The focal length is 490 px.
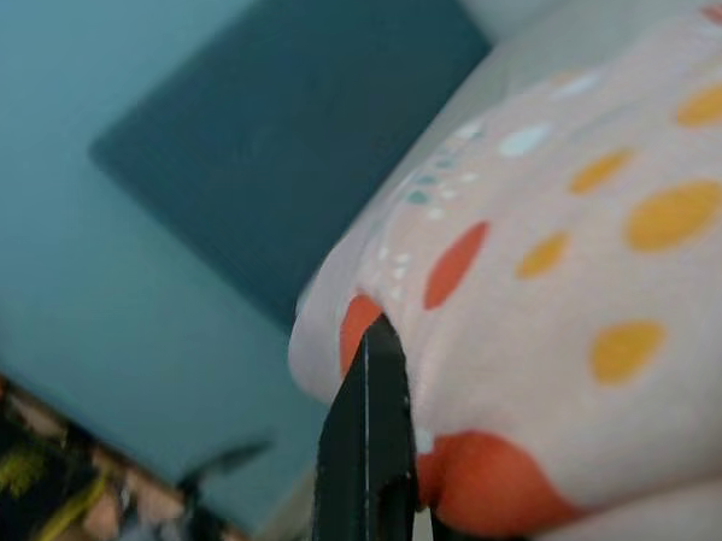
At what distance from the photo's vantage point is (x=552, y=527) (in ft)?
0.218

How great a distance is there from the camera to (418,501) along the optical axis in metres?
0.071

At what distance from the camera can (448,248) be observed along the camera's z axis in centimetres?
9.3

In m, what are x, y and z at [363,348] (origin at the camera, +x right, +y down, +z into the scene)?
(0.000, 0.013, 0.082)

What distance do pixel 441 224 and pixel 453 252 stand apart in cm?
1.7

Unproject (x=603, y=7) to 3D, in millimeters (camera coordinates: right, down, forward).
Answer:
(415, -450, 810)

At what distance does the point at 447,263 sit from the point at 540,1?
1.028 meters

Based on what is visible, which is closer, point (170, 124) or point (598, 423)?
point (598, 423)

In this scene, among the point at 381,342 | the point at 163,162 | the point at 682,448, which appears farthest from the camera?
the point at 163,162

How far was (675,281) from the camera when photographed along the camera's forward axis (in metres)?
0.067

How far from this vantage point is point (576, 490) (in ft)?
0.210

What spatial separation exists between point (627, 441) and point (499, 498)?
0.061ft

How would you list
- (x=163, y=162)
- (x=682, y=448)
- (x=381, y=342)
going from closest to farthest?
1. (x=682, y=448)
2. (x=381, y=342)
3. (x=163, y=162)

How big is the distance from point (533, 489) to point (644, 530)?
1.4 centimetres

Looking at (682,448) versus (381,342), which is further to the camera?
(381,342)

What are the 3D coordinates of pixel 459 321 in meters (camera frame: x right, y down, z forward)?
(0.015, 0.008, 0.075)

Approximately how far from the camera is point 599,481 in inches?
2.47

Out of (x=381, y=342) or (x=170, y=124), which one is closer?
(x=381, y=342)

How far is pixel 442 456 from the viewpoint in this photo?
2.84 inches

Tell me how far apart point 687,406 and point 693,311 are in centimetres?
1.3

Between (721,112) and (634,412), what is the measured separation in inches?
1.85

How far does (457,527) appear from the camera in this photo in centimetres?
7.2

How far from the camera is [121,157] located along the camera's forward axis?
0.907 meters
